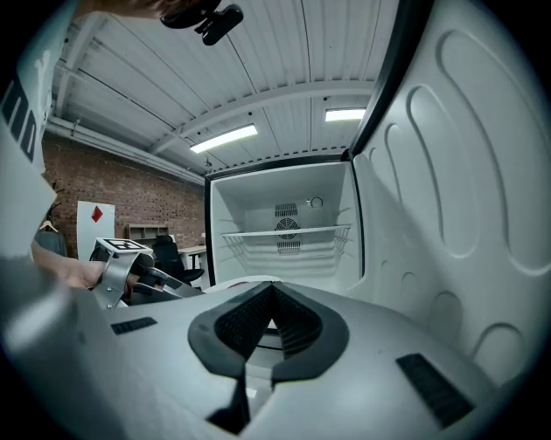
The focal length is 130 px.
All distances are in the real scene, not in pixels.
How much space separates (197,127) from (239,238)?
221.8cm

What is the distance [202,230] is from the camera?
11.995 feet

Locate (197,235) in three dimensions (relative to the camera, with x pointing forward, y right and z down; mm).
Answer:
(3432, -2242, 450)

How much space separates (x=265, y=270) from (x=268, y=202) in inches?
11.02

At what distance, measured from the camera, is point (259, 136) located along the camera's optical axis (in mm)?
2418

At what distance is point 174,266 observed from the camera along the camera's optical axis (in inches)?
65.76

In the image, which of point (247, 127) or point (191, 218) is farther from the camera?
point (191, 218)

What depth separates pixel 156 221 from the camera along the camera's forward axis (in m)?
2.263

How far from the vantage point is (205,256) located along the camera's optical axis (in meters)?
3.210

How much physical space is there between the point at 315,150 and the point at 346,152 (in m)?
3.434

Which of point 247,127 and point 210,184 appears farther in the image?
point 247,127

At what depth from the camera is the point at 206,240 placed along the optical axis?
1.129 ft

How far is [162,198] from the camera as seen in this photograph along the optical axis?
2.421 meters

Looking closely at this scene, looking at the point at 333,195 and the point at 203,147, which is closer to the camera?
the point at 333,195

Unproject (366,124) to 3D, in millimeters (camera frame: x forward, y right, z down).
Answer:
(150, 139, -145)

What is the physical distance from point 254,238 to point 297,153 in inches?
131.36

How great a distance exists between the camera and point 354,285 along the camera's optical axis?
22.6cm

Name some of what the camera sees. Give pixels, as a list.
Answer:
- wire shelf (288, 231)
